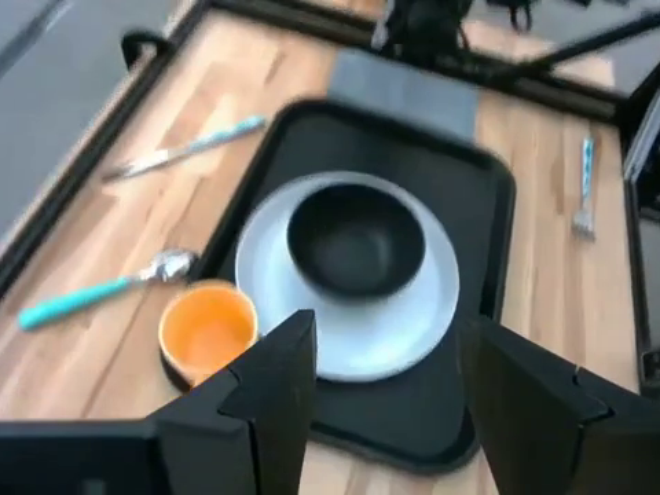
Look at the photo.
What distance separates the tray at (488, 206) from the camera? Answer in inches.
approx. 24.5in
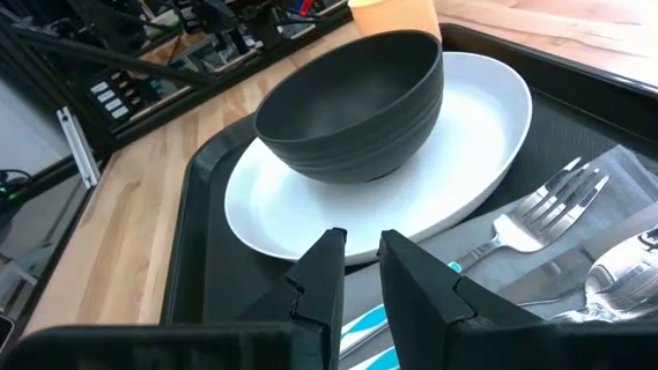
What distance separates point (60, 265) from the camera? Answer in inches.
approx. 17.6in
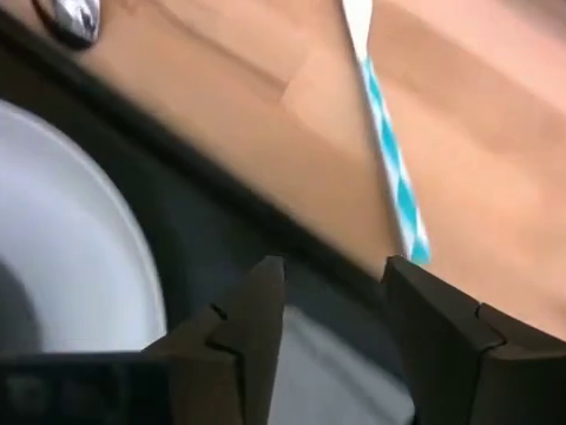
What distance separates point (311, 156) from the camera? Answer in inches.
approx. 8.7in
